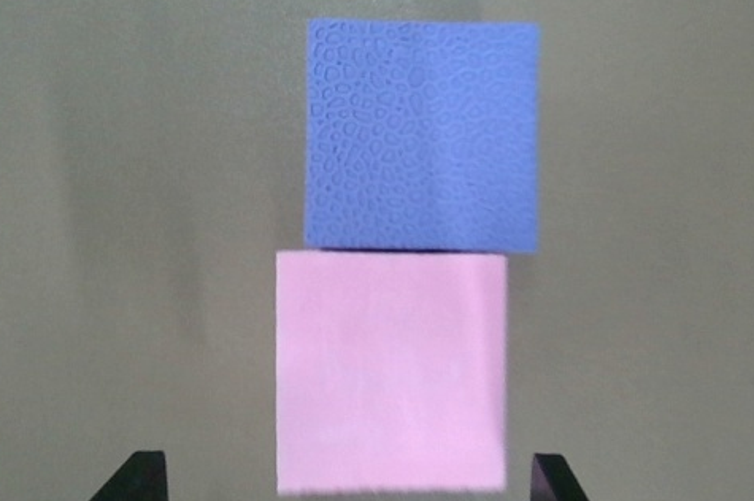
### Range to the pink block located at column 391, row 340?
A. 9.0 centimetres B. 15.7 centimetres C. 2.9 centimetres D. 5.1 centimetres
B

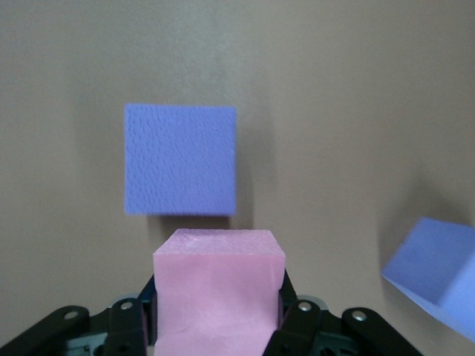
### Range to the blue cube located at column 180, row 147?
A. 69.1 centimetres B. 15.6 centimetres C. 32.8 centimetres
B

